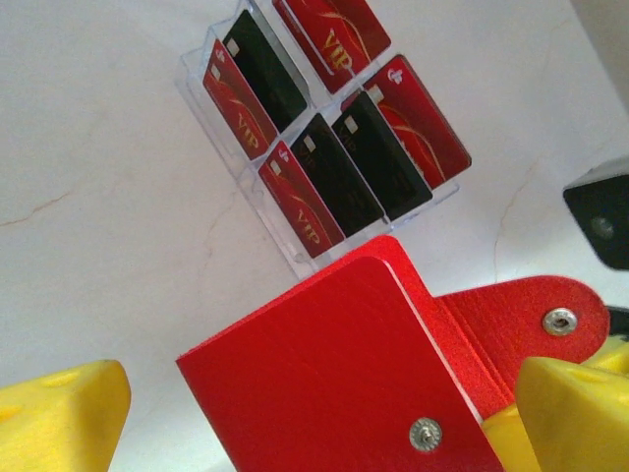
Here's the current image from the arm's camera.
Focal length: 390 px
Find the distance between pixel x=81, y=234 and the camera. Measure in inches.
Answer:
10.7 in.
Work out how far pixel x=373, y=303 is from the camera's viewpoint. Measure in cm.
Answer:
11.0 cm.
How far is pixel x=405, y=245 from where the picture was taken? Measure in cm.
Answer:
35.1 cm.
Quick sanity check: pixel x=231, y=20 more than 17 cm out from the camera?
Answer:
Yep.
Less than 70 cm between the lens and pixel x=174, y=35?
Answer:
Yep.
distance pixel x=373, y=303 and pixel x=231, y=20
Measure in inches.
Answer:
10.7 in.
